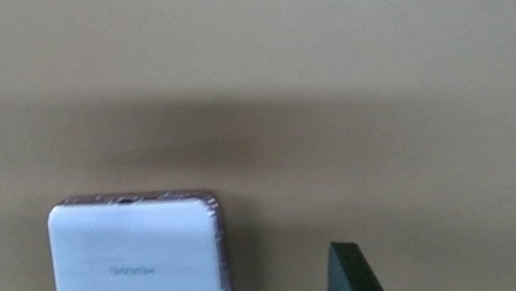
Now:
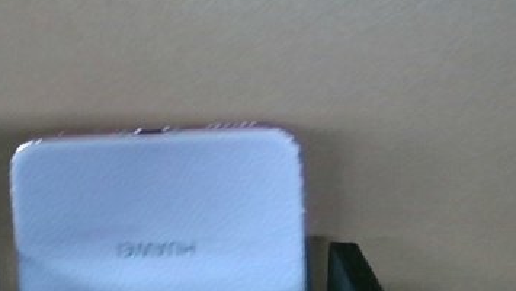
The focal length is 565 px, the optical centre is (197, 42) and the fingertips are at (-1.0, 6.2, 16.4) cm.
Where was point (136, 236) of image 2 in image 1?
[120, 263]
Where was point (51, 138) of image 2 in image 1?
[68, 205]
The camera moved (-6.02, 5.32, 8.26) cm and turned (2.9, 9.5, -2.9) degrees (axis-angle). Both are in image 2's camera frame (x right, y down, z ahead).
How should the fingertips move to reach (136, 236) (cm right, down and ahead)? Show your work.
Same point in image 1: (120, 263)
Lens distortion: small
Corrected for the turn = (120, 263) rotated by (-2.9, -9.5, 2.9) degrees = (6, 299)
Parallax in x = 6 - 136 = -130 px
Pixels from centre = 6 - 197 = -191 px
Depth = (focal length * move right - pixels from centre * move ahead) / parallax = (565 * (-6.02) - (-191) * 8.26) / (-130) = (-3401.3 - (-1577.66)) / (-130) = -1823.64 / (-130) = 14.0 cm
Right of the camera = (x - centre x) * depth / focal length = (136 - 197) * 14.0 / 565 = -1.5 cm
Down from the camera = (y - centre y) * depth / focal length = (236 - 42) * 14.0 / 565 = 4.8 cm
From the fingertips = (right, down, depth) - fingertips = (-1.5, 4.8, 14.0) - (-1.0, 6.2, 16.4) = (-0.5, -1.4, -2.4) cm
Between the fingers? maybe
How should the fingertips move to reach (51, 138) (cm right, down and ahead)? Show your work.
Same point in image 1: (68, 205)
Lens distortion: small
Corrected for the turn = (68, 205) rotated by (-2.9, -9.5, 2.9) degrees = (-48, 237)
Parallax in x = -48 - 51 = -99 px
Pixels from centre = -48 - 197 = -245 px
Depth = (focal length * move right - pixels from centre * move ahead) / parallax = (565 * (-6.02) - (-245) * 8.26) / (-99) = (-3401.3 - (-2023.7)) / (-99) = -1377.6 / (-99) = 13.9 cm
Right of the camera = (x - centre x) * depth / focal length = (51 - 197) * 13.9 / 565 = -3.6 cm
Down from the camera = (y - centre y) * depth / focal length = (138 - 42) * 13.9 / 565 = 2.4 cm
From the fingertips = (right, down, depth) - fingertips = (-3.6, 2.4, 13.9) - (-1.0, 6.2, 16.4) = (-2.6, -3.8, -2.5) cm
Between the fingers? no
